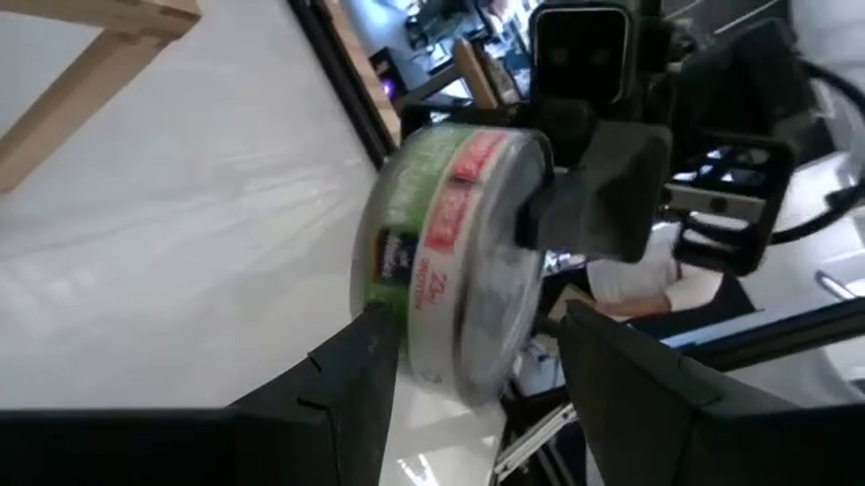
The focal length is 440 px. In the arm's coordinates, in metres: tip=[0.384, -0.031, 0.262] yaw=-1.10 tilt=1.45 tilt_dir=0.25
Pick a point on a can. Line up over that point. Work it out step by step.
Can: at (439, 265)
Going straight down, the gripper lands: below the image
Error right in the image ≈ -0.009 m
Error up in the image ≈ 0.017 m
Image right, in the arm's axes = (cos(yaw), sin(yaw)) = (cos(-1.10), sin(-1.10)) = (0.454, -0.891)
Image up, in the arm's axes = (-sin(yaw), cos(yaw)) = (0.891, 0.454)
Move = error right × image right + error up × image up = -0.009 × (0.454, -0.891) + 0.017 × (0.891, 0.454) = (0.011, 0.016) m
Target = tip + move = (0.384, -0.031) + (0.011, 0.016) = (0.395, -0.015) m
Length of the move = √(0.011² + 0.016²) = 0.019 m
Already lined up (within 0.02 m)? 0.019 < 0.02, so yes
